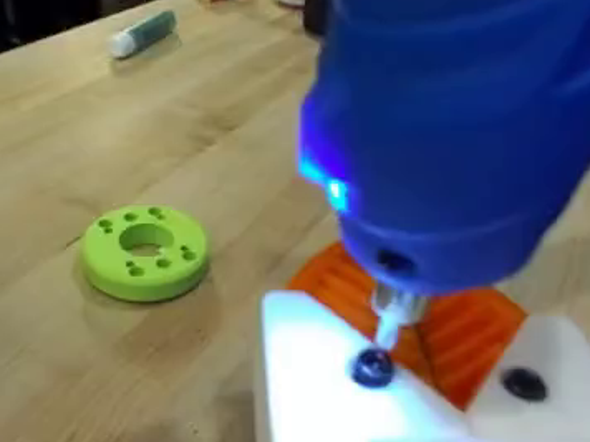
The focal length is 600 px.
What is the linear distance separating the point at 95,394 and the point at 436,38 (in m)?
0.299

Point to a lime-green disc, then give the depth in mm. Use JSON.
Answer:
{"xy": [145, 254], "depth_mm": 424}

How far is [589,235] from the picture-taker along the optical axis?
20.98 inches

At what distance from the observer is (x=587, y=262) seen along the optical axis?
1.644 ft

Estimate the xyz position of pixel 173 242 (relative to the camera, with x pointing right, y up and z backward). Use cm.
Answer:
(-8.5, -1.5, -41.6)

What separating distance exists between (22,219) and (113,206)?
7.0 centimetres

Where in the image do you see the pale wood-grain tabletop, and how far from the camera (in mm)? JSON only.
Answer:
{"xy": [40, 133], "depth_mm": 551}

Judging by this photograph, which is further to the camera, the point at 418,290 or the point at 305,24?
the point at 305,24

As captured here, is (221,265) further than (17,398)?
Yes

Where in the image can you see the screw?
(372, 368)

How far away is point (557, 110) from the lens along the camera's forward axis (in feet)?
0.318

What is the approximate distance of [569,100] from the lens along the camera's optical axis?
3.79 inches

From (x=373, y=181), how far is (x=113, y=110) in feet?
1.820

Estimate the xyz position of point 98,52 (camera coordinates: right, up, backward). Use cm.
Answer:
(-24.1, 20.8, -72.1)

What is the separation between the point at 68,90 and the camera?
628 millimetres

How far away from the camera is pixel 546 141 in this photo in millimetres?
101

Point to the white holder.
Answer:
[372,416]

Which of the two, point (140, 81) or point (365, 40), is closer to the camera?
point (365, 40)

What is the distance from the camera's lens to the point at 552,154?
0.340ft

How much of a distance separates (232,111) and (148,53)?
0.178 meters

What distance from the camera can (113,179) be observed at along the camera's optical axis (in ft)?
1.650
